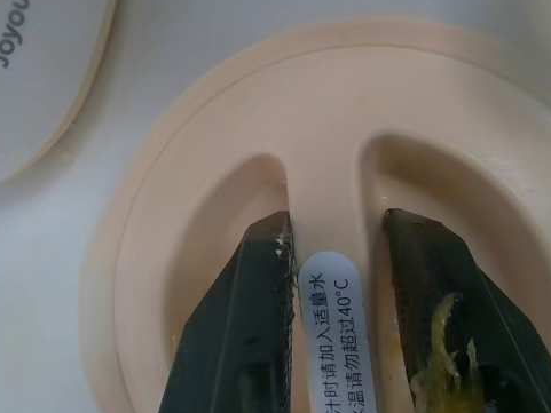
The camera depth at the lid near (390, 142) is 3.7 in.
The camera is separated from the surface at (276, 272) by 3.0 in.
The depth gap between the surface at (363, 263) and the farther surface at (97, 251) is 1.4 in.
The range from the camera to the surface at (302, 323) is 3.4 in.
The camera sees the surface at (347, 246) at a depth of 3.5 in.
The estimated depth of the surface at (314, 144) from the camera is 3.9 in.
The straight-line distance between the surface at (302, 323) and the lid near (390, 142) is 1.6 in.
